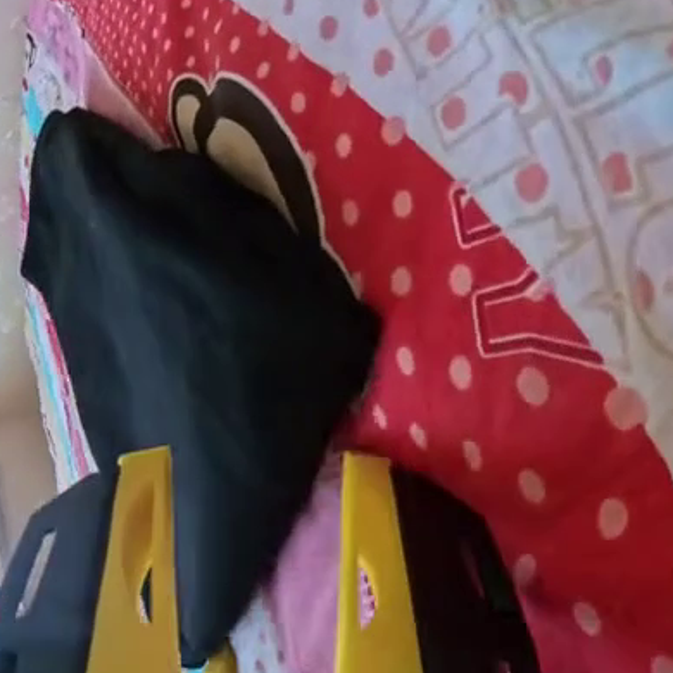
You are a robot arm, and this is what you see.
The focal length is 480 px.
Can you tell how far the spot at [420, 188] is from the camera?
I'd say 4.3 inches.
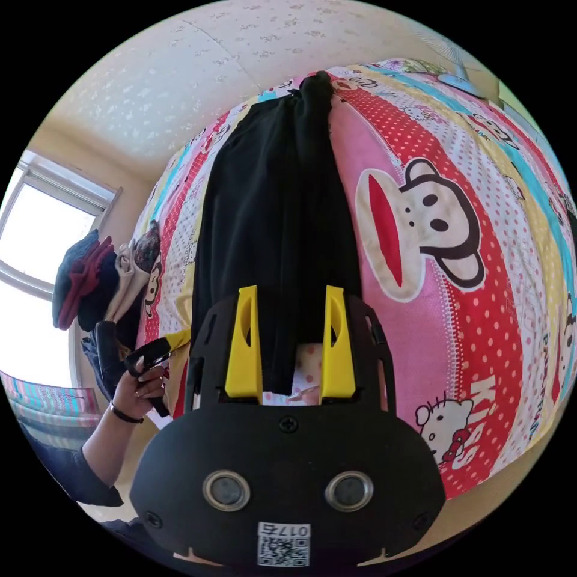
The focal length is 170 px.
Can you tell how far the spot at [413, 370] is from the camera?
I'd say 4.3 inches.
